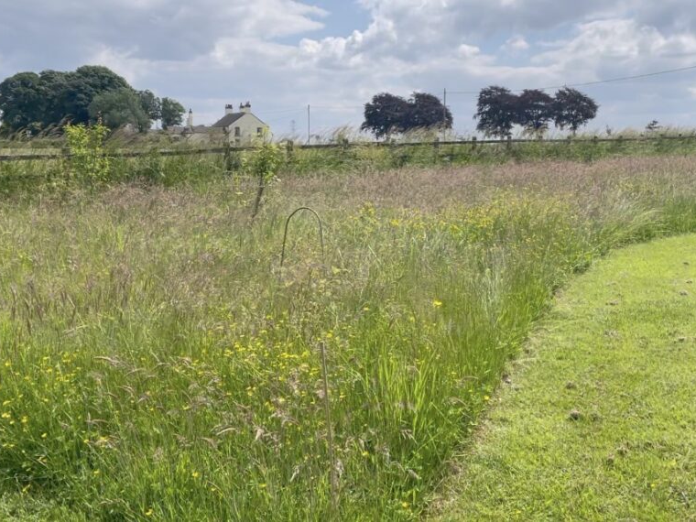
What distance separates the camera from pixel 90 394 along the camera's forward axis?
3.09m

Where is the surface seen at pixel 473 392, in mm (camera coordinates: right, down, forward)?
(707, 743, 3444)

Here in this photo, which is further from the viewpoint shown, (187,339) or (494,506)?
(187,339)

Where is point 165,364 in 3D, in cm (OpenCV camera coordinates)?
(-86, 49, 289)

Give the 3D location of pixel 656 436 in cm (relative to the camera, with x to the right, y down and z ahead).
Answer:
(159, 91, 314)

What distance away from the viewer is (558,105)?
202 ft

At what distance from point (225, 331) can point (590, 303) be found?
3.55m

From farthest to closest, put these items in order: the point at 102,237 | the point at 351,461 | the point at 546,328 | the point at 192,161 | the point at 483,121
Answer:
the point at 483,121 > the point at 192,161 > the point at 102,237 > the point at 546,328 > the point at 351,461

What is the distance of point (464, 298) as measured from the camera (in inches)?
171

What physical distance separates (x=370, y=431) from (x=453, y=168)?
40.1 feet

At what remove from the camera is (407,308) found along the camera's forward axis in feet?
13.3

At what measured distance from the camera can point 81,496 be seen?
2631 mm

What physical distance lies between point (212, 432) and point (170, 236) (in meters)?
3.42

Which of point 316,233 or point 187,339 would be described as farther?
point 316,233

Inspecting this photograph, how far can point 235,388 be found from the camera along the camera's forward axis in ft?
10.1

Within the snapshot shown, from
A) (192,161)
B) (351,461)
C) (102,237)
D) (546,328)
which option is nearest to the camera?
(351,461)

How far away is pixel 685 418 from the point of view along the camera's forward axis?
3326 millimetres

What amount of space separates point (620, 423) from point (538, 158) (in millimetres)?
16565

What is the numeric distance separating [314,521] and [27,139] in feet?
41.7

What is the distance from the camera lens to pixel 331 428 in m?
2.46

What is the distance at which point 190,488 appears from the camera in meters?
2.49

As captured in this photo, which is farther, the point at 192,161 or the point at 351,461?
the point at 192,161

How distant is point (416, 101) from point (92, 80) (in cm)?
3640
